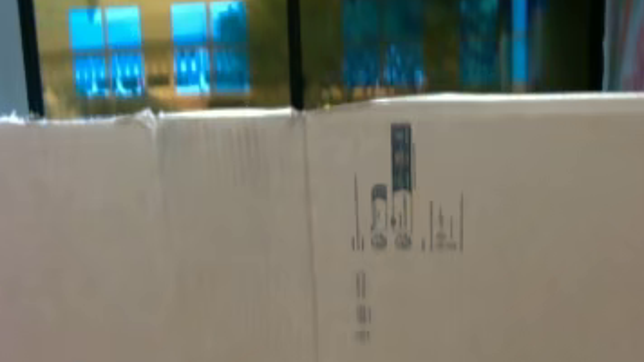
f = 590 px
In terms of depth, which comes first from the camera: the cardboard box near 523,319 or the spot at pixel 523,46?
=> cardboard box near 523,319
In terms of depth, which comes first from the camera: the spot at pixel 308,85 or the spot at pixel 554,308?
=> spot at pixel 554,308
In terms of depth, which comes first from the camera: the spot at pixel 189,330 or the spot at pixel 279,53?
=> spot at pixel 189,330
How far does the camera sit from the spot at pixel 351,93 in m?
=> 3.0
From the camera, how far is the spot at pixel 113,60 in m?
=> 3.2
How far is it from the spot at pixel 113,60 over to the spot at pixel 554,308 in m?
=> 3.1
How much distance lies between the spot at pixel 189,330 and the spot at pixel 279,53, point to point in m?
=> 2.6
